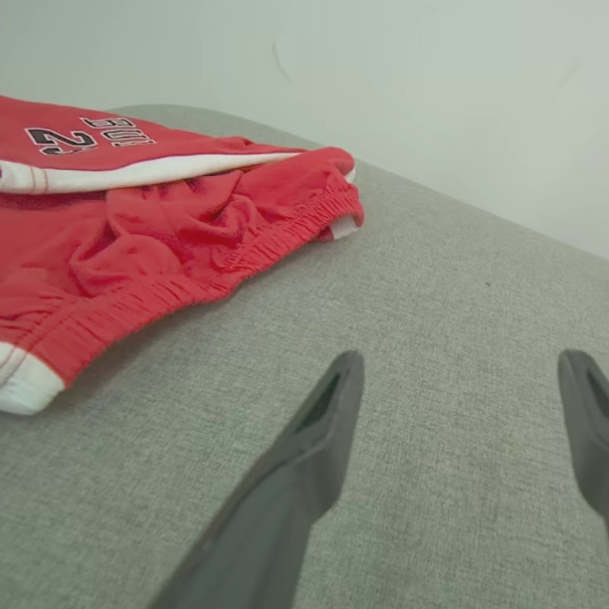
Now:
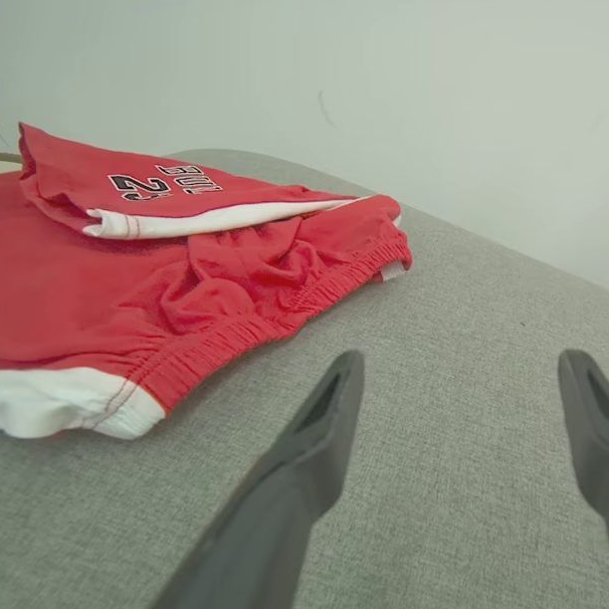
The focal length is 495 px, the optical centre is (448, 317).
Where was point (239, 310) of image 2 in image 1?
[161, 269]
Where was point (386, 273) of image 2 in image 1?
[336, 231]
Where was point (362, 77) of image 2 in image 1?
[318, 27]
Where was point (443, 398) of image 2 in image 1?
[397, 362]
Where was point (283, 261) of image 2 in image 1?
[218, 218]
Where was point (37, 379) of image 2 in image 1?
out of view
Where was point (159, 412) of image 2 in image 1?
[56, 383]
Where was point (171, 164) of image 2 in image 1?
[99, 116]
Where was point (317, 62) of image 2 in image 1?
[269, 11]
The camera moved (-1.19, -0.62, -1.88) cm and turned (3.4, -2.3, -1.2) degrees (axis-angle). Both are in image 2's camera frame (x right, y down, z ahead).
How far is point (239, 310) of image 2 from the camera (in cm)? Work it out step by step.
Match in image 1: (161, 269)
Lens distortion: small
With the camera's turn undone = (161, 269) rotated by (-3.4, 2.3, 1.2) degrees = (189, 294)
Shift in x = 189 - 239 = -50 px
Pixels from centre = 189 - 448 = -259 px
Depth = (focal length * move right - pixels from centre * move ahead) / shift = (495 * (-1.19) - (-259) * (-1.88)) / (-50) = (-589.05 - 486.92) / (-50) = -1075.97 / (-50) = 21.5 cm
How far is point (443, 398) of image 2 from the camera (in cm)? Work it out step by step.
Match in image 1: (397, 362)
Lens distortion: small
With the camera's turn undone = (397, 362) rotated by (-3.4, 2.3, 1.2) degrees = (415, 391)
Shift in x = 415 - 443 = -28 px
Pixels from centre = 415 - 448 = -33 px
Depth = (focal length * move right - pixels from centre * move ahead) / shift = (495 * (-1.19) - (-33) * (-1.88)) / (-28) = (-589.05 - 62.04) / (-28) = -651.09 / (-28) = 23.3 cm
